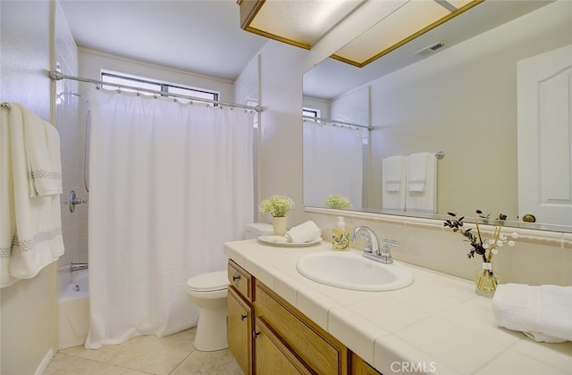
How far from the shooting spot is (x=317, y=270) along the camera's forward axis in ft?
3.76

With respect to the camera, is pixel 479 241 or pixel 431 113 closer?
pixel 479 241

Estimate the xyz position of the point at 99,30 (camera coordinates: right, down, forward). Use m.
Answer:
(-1.60, -1.35, 2.12)

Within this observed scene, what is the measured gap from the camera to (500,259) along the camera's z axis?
2.61ft

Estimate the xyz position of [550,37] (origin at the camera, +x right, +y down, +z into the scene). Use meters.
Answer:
(0.80, -0.46, 0.74)

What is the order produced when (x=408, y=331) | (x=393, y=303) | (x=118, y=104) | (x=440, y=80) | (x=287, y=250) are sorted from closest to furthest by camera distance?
(x=408, y=331) < (x=393, y=303) < (x=440, y=80) < (x=287, y=250) < (x=118, y=104)

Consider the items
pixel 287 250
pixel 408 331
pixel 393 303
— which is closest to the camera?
pixel 408 331

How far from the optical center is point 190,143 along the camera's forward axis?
212 cm

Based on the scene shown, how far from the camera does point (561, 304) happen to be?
0.54 metres

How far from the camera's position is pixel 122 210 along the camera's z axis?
1906 mm

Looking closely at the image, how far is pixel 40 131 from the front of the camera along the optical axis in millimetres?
1272

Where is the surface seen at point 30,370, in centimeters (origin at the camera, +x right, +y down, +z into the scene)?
(-143, 103, 138)

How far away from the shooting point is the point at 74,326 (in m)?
1.81

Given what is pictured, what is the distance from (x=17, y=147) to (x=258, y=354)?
1.46 m

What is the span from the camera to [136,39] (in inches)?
88.0

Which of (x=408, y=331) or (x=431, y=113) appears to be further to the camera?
(x=431, y=113)

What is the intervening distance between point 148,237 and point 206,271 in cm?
55

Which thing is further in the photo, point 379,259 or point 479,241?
point 379,259

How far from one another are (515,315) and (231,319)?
1.31 metres

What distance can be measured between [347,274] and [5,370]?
1668mm

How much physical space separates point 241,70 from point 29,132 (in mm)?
2057

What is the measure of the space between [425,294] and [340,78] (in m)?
1.26

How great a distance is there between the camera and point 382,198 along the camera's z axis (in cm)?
126
